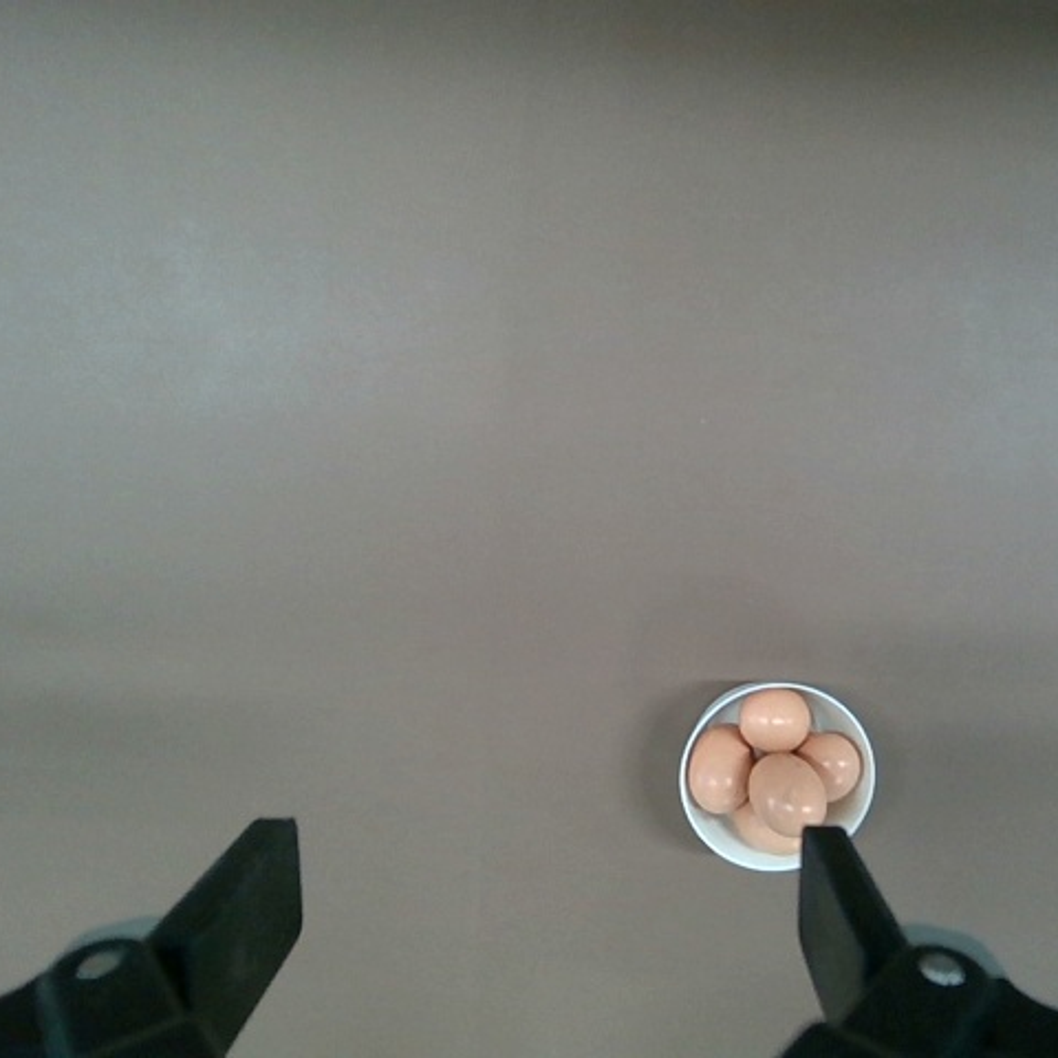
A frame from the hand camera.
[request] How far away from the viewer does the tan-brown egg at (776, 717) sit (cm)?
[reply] 50.8 cm.
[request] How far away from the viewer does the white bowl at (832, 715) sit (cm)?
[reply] 53.0 cm.
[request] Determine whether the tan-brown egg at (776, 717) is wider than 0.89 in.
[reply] Yes.
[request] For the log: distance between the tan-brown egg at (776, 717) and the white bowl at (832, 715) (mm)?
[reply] 44 mm.
